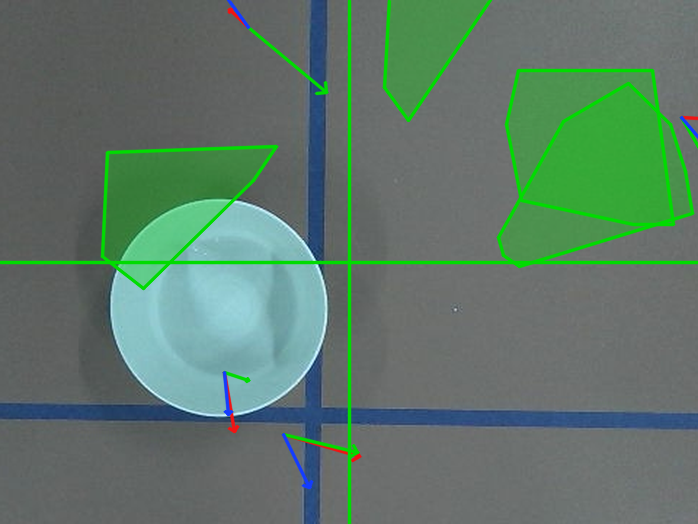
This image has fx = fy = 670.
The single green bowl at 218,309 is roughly 0.121 m across.
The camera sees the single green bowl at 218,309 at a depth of 0.416 m.
